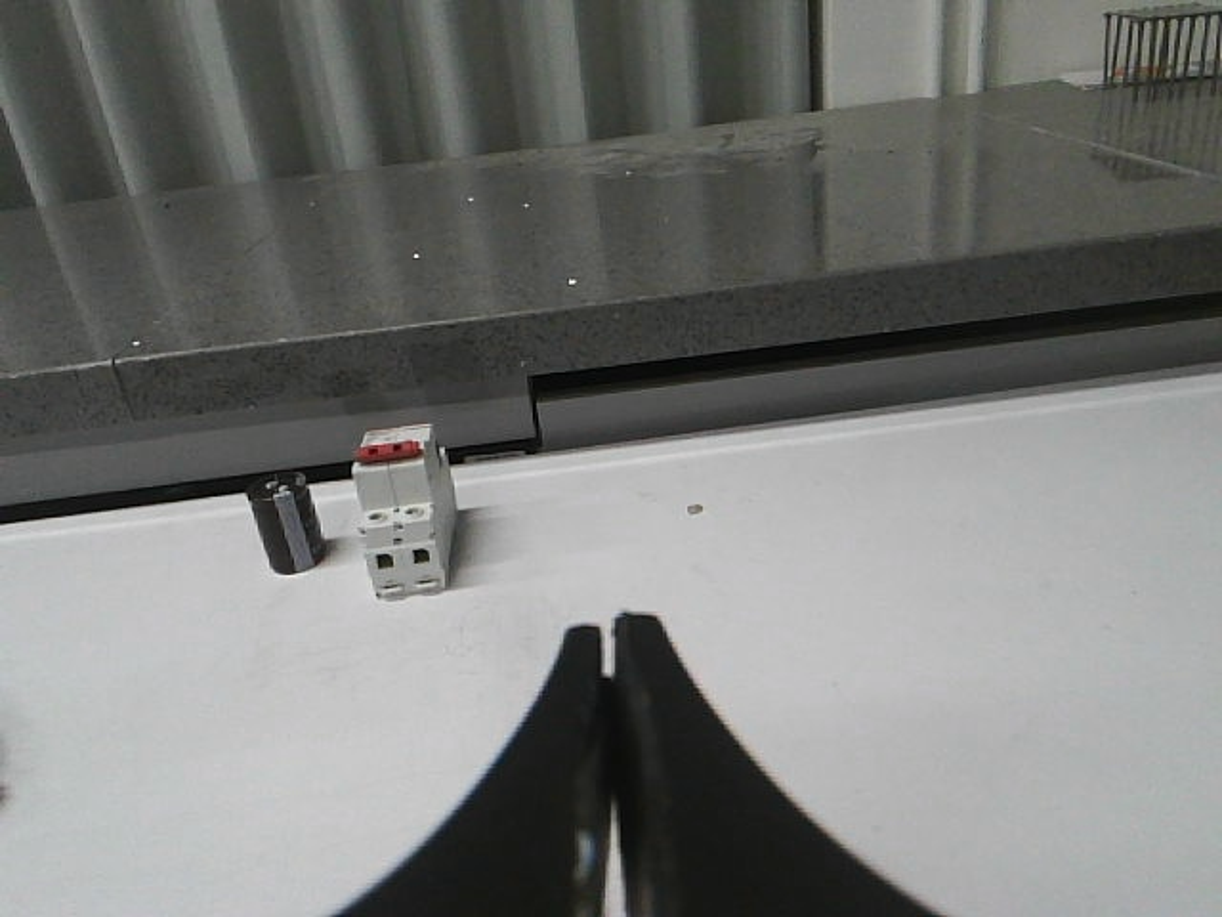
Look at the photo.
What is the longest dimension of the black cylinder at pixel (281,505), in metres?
About 0.052 m.
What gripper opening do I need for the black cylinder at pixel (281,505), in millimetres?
The black cylinder at pixel (281,505): about 27 mm.
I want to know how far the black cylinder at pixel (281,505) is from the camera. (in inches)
Estimated at 18.7 in.
